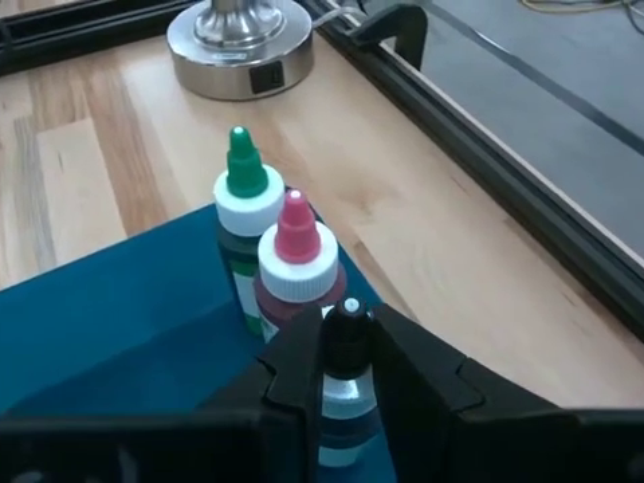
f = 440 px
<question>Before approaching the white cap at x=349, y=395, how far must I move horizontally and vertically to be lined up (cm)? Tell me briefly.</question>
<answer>You'd go 0.1 centimeters to the right and 1.7 centimeters down.</answer>
